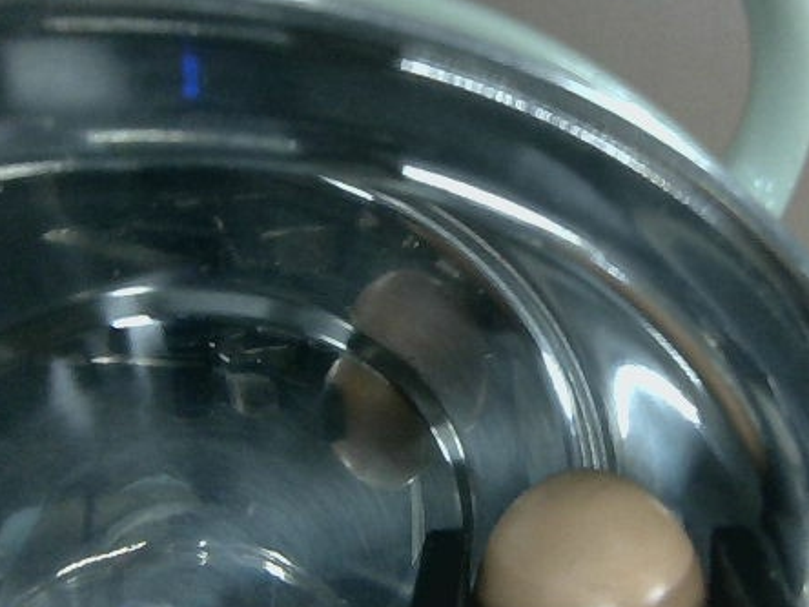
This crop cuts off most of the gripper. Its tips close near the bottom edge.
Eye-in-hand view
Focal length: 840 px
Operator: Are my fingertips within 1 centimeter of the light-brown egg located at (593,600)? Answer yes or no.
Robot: no
